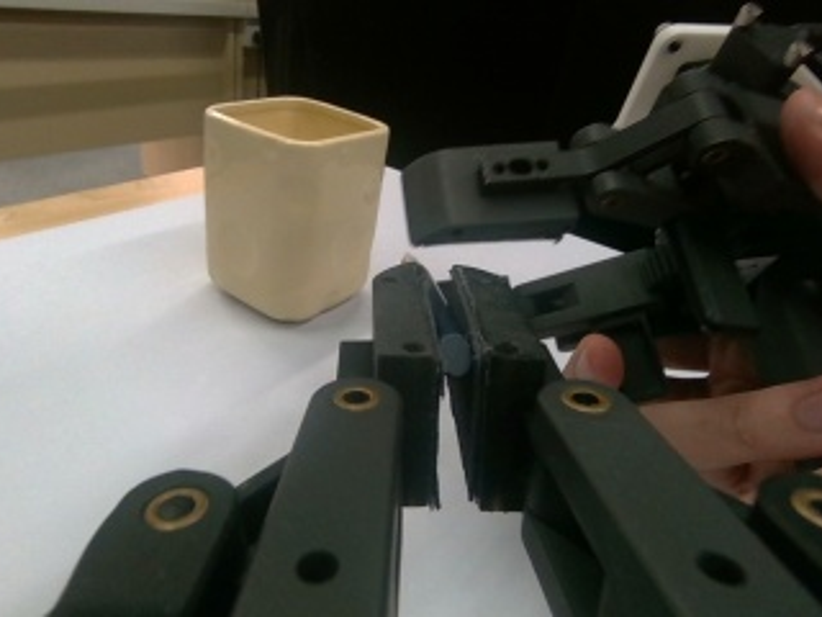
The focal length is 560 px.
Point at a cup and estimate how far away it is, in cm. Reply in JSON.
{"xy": [291, 209], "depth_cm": 28.9}
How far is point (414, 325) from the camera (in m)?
0.091
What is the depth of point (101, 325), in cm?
30.9
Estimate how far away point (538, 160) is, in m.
0.142
